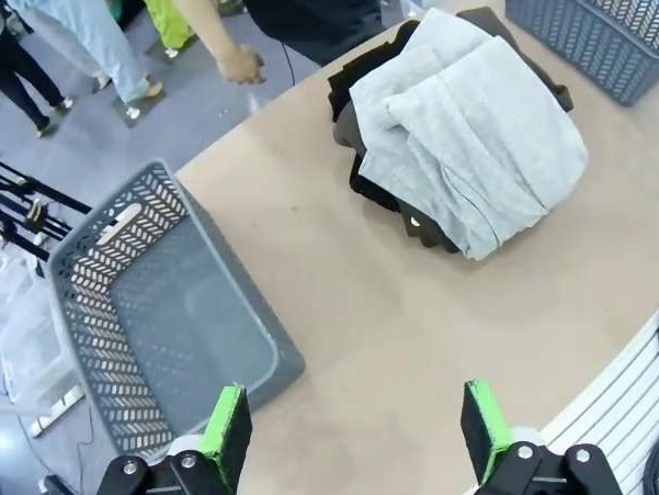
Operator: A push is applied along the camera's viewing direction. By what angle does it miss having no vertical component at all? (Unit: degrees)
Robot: 67 deg.
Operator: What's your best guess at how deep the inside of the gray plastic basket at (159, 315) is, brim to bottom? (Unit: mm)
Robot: 124mm.
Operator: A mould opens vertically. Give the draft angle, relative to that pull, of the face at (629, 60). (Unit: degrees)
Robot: 6 deg.
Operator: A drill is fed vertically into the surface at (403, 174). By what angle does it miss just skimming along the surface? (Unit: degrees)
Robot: 34 deg.
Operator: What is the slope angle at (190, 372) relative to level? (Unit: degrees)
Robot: 0 deg.
